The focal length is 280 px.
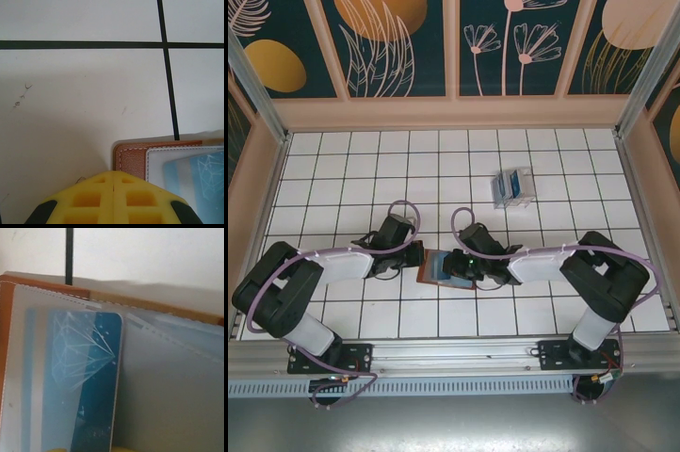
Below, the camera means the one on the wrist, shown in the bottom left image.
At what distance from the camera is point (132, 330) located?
8.2 centimetres

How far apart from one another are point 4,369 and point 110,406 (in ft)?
0.219

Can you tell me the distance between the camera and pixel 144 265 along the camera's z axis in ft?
0.294

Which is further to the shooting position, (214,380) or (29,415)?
(29,415)

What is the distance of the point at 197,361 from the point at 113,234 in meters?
0.051

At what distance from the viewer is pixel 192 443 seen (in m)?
0.074

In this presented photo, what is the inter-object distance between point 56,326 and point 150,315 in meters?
0.033

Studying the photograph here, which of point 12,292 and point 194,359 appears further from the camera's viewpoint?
point 12,292

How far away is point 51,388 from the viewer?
0.095 m

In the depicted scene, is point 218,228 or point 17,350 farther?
point 17,350

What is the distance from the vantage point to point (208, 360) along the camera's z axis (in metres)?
0.071

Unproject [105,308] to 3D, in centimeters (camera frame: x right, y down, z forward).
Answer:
(-0.2, -1.0, 8.5)

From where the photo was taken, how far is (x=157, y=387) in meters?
0.078

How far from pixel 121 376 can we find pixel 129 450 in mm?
23

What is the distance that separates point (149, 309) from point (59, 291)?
3.6cm

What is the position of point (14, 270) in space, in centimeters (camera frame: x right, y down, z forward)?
(-4.5, -3.2, 12.5)

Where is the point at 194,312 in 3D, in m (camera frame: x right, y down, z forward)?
(0.023, -0.007, 0.082)

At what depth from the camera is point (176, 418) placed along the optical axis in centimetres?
7.5

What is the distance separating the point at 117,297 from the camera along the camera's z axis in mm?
96

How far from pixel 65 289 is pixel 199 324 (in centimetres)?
5.3

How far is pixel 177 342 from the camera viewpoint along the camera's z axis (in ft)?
0.245
